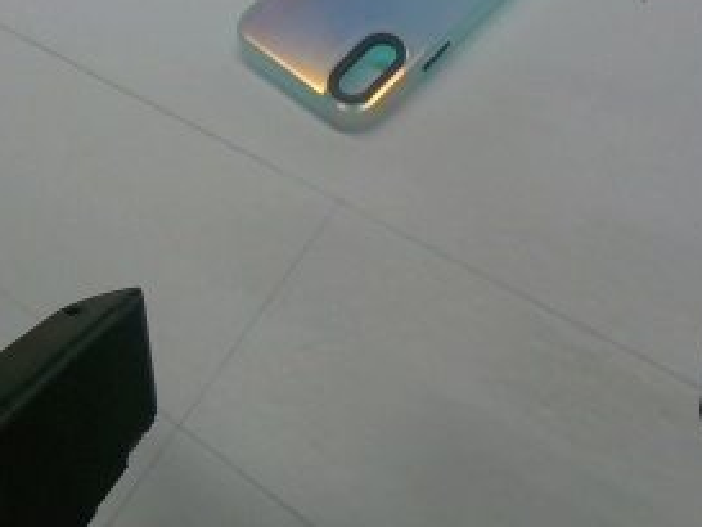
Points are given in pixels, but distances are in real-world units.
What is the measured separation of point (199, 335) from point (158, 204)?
5.7cm

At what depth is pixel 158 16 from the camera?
0.254m

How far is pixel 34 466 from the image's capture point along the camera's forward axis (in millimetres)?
64

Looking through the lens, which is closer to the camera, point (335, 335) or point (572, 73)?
point (335, 335)

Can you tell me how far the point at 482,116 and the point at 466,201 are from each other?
1.40 inches

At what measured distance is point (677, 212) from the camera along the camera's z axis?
17.8cm

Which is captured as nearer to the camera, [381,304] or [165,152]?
[381,304]

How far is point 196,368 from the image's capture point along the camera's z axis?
0.187m

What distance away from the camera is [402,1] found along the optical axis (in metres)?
0.219

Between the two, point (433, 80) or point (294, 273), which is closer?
point (294, 273)

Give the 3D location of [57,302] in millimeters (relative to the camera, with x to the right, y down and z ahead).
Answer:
(-106, 14, 206)

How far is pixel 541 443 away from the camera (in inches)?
6.26

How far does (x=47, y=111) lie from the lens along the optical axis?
0.798ft

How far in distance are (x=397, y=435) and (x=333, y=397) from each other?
0.077ft

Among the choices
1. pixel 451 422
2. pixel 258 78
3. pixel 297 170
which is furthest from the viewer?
pixel 258 78

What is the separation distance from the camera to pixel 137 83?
24.1cm

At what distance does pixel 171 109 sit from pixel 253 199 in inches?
2.32

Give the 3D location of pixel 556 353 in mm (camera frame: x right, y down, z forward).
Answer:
(63, 28, 168)

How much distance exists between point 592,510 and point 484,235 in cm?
8.9

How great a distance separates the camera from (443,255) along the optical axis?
0.613 feet

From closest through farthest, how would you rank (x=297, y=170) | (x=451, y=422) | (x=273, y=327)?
(x=451, y=422) → (x=273, y=327) → (x=297, y=170)

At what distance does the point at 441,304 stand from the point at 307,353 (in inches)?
1.82

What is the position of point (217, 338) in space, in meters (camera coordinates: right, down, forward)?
(-0.045, 0.025, 0.190)
